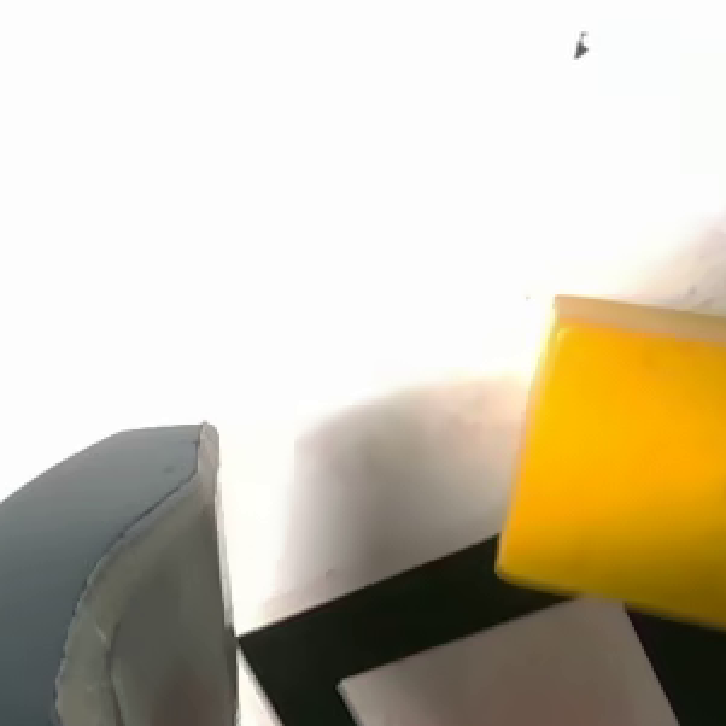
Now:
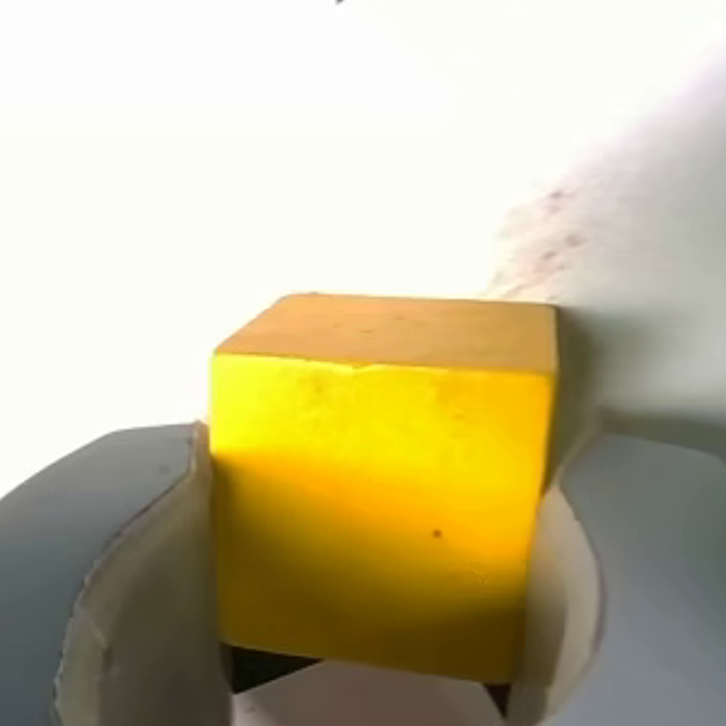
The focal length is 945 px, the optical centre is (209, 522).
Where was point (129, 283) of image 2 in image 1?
[361, 283]
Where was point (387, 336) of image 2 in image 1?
[627, 323]
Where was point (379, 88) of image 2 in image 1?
[605, 129]
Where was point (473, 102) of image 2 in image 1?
[685, 144]
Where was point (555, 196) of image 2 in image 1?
out of view
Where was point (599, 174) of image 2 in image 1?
out of view
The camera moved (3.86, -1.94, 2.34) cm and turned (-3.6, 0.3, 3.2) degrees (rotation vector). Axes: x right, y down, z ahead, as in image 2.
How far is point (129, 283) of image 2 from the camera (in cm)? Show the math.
Same point in image 1: (361, 283)
Lens distortion: small
Without the rotation = (361, 283) rotated by (3.6, -0.3, -3.2) degrees = (343, 211)
Disparity in x = 343 − 129 = 214 px
Pixels from centre = 343 − 209 = 134 px
Depth = (focal length × move right − pixels from centre × move ahead) ÷ disparity = (945 × 3.86 − 134 × 2.34) ÷ 214 = (3647.7 − 313.56) ÷ 214 = 3334.14 ÷ 214 = 15.6 cm
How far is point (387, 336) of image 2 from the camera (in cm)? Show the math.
Same point in image 1: (627, 323)
Lens distortion: small
Without the rotation = (627, 323) rotated by (3.6, -0.3, -3.2) degrees = (614, 237)
Disparity in x = 614 − 387 = 227 px
Pixels from centre = 614 − 209 = 405 px
Depth = (focal length × move right − pixels from centre × move ahead) ÷ disparity = (945 × 3.86 − 405 × 2.34) ÷ 227 = (3647.7 − 947.7) ÷ 227 = 2700 ÷ 227 = 11.9 cm
